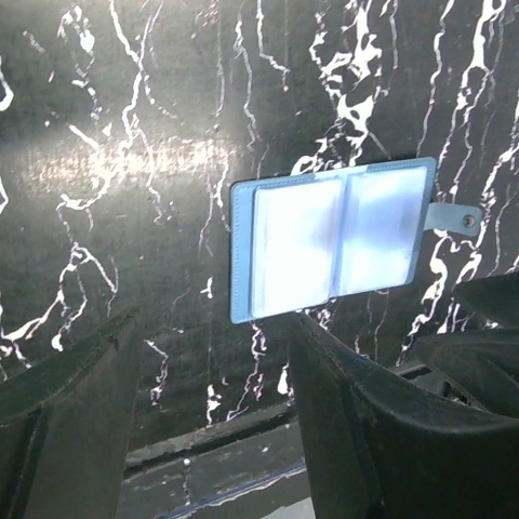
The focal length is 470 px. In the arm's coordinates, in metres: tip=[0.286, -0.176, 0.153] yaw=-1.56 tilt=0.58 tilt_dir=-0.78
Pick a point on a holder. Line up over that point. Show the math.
Holder: pixel (293, 247)
Going straight down, the gripper lands at: (112, 192)
Gap right in the image ≈ 0.114 m
Gap up in the image ≈ -0.051 m
Image right, in the arm's axes = (cos(yaw), sin(yaw)) = (cos(-1.56), sin(-1.56)) = (0.011, -1.000)
Image up, in the arm's axes = (-sin(yaw), cos(yaw)) = (1.000, 0.011)
Move = gap right × image right + gap up × image up = 0.114 × (0.011, -1.000) + (-0.051) × (1.000, 0.011) = (-0.050, -0.115) m
New position = tip + move = (0.286, -0.176) + (-0.050, -0.115) = (0.236, -0.291) m
Distance to move = √((-0.050)² + (-0.115)²) = 0.125 m
Already lined up (within 0.02 m)? 0.125 ≥ 0.02, so no
